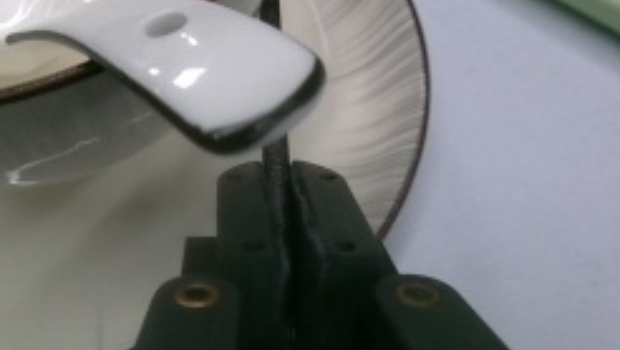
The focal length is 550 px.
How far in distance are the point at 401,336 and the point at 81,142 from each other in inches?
2.33

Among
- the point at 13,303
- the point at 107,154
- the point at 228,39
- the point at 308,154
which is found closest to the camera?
the point at 228,39

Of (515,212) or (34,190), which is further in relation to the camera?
(515,212)

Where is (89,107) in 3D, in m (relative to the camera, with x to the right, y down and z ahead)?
(-0.034, -0.010, 0.079)

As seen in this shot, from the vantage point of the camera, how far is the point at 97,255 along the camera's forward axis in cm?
12.9

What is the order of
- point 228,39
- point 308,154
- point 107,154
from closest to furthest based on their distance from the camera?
point 228,39 → point 107,154 → point 308,154

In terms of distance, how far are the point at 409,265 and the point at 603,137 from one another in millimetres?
74

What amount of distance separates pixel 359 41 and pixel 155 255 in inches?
3.14

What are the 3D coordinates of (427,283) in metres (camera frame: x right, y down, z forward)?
(0.015, 0.015, 0.077)

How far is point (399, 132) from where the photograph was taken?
0.132m

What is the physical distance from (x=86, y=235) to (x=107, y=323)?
2.4 centimetres

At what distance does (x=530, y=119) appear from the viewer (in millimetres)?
174

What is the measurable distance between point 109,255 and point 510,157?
115 millimetres

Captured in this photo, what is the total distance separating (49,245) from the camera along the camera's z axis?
0.128m

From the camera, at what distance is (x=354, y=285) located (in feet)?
0.255

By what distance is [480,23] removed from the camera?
0.191 metres

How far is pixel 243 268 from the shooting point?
7.7cm

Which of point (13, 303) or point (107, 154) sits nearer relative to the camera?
point (107, 154)

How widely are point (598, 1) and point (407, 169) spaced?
0.358 feet

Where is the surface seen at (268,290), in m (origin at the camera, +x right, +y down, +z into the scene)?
(-0.006, 0.017, 0.078)

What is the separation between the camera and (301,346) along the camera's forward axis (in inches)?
3.41

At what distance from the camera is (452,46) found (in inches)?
7.27
